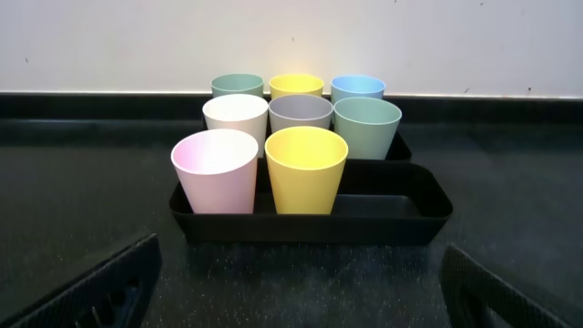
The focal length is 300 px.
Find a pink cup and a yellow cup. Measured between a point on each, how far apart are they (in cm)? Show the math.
Pink cup: at (213, 156), depth: about 29.4 cm
Yellow cup: at (306, 149), depth: about 30.4 cm
Offset in the image plane: about 9.3 cm
Depth offset = 30.4 - 29.4 = 1.0 cm
Straight-line distance = sqrt(offset in the image plane^2 + depth offset^2) = sqrt(9.3^2 + 1.0^2) = 9.4 cm
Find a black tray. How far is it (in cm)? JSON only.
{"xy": [381, 183], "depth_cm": 32.7}
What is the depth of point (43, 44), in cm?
45.7
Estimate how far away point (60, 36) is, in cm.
45.0
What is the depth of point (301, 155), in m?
0.306
